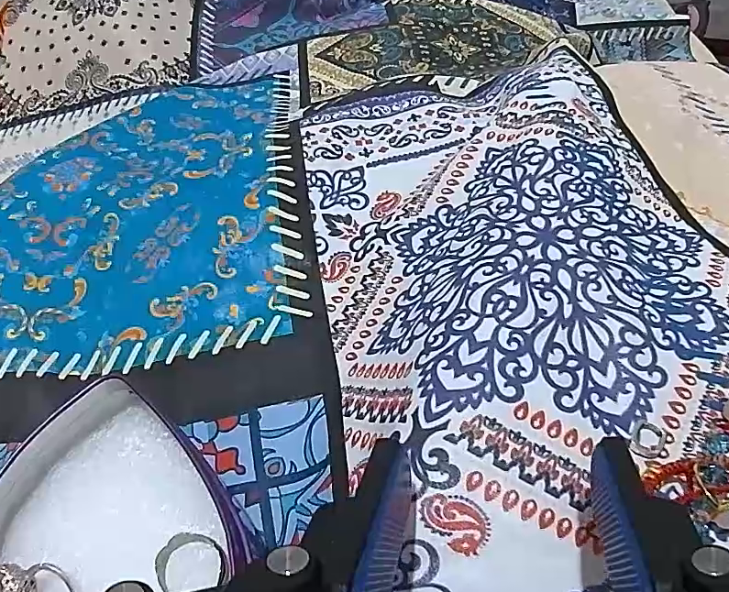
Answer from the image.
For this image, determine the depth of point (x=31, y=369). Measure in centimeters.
20.7 cm
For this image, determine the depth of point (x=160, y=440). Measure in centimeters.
16.1 cm
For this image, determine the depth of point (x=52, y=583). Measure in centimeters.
13.7 cm
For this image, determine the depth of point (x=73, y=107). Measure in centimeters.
45.9 cm
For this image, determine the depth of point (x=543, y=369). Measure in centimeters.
15.4 cm
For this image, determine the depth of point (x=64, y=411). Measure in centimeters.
16.9 cm
